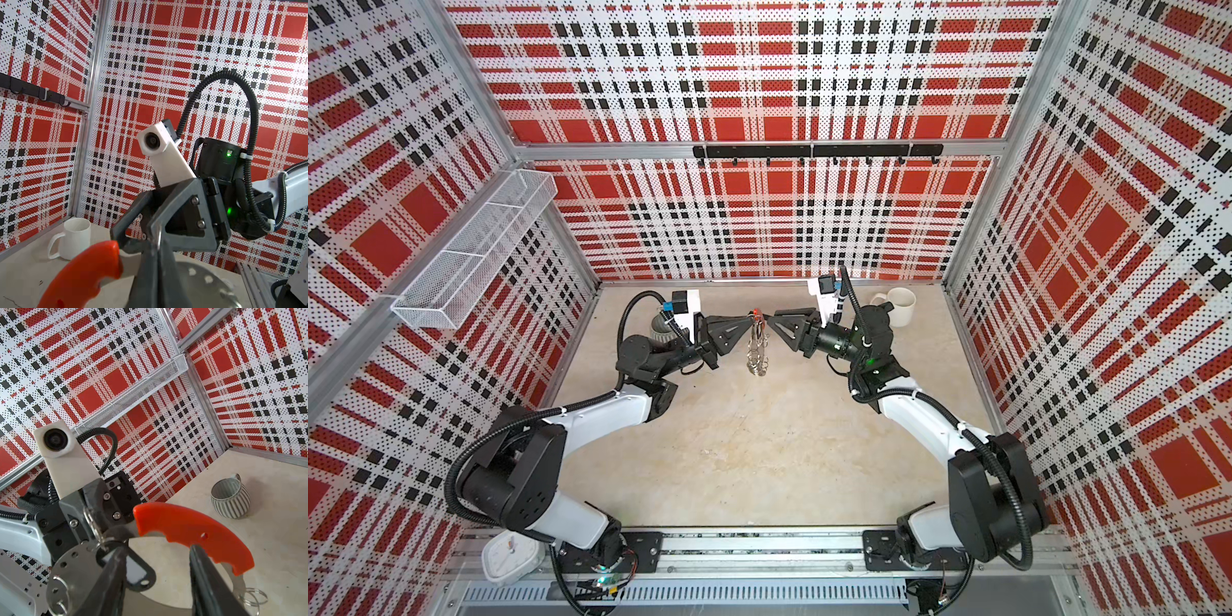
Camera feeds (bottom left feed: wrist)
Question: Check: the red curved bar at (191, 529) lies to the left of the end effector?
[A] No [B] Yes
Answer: A

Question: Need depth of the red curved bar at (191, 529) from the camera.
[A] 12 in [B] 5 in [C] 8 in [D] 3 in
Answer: B

